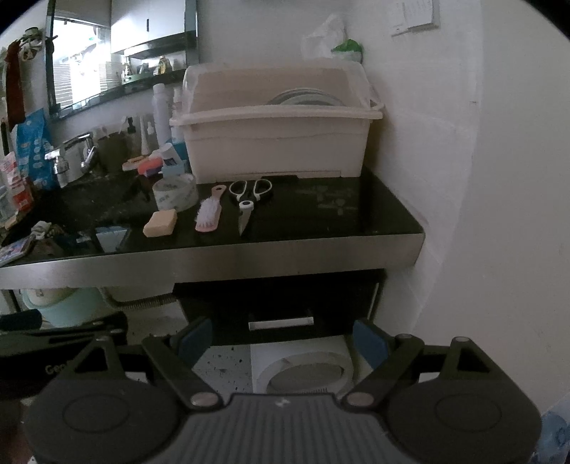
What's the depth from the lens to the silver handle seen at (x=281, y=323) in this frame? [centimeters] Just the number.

57.3

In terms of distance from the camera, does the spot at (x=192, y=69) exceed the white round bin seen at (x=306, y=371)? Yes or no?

no

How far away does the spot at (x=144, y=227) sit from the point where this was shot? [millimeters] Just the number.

380

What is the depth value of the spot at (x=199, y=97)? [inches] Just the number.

18.0

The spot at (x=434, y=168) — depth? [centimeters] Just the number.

35.0

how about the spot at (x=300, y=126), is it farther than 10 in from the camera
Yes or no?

yes

